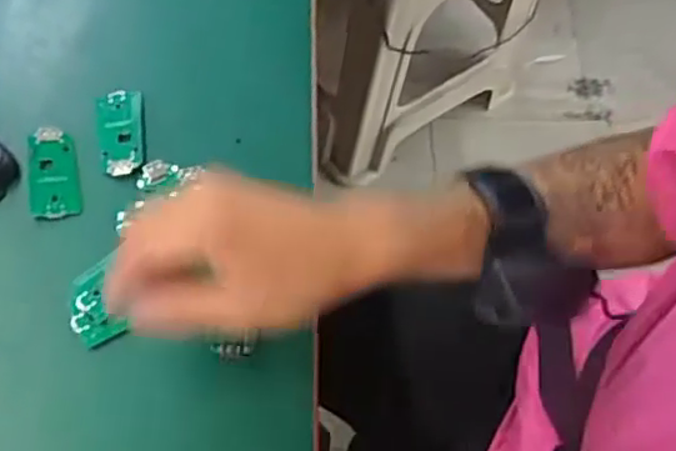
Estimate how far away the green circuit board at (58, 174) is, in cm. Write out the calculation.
Opposite edges: (49, 127), (57, 220)
Physical span ≈ 6.1 cm
Apparent span = √((57 − 49)² + (220 − 127)²) = 93 px
Focal length ≈ 720 px
Distance = focal length × physical span / apparent span = 720 × 6.1 / 93 = 47.2 cm
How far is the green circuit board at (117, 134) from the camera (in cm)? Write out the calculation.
Opposite edges: (119, 90), (122, 178)
Physical span ≈ 6.0 cm
Apparent span = √((122 − 119)² + (178 − 90)²) = 88 px
Distance = focal length × physical span / apparent span = 720 × 6.0 / 88 = 49.1 cm
